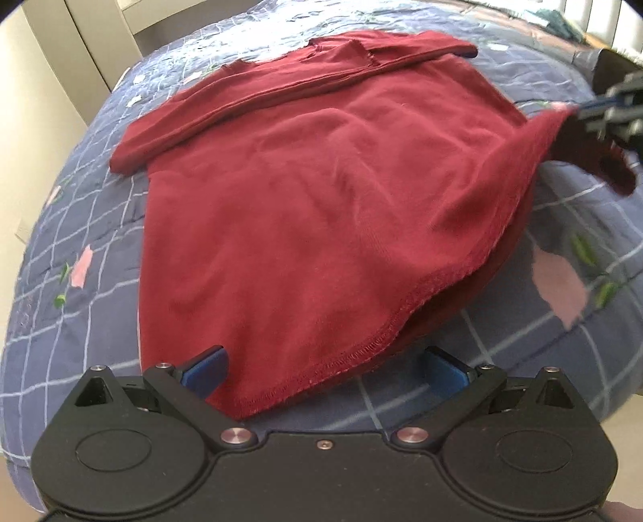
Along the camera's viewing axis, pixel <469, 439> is 55mm out.
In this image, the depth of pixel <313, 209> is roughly 211mm.
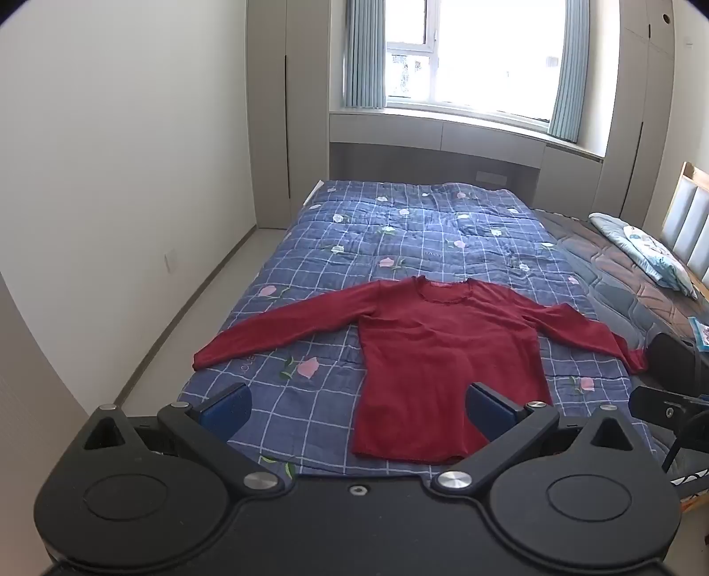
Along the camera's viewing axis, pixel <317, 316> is 740mm out.
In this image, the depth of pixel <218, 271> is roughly 1908mm.
